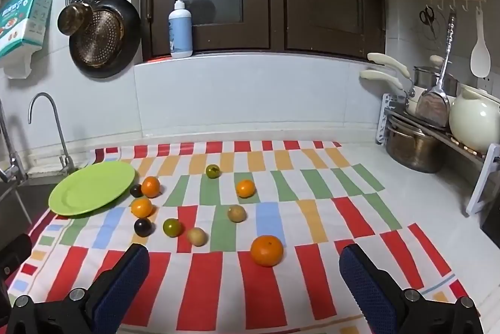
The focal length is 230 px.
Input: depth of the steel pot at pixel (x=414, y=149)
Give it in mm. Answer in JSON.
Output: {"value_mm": 485}
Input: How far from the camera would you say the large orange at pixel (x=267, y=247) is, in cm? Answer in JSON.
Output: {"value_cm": 27.4}
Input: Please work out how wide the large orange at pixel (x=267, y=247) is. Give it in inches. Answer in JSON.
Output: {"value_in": 1.6}
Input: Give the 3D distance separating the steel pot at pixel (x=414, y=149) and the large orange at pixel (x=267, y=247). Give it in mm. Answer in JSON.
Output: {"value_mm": 496}
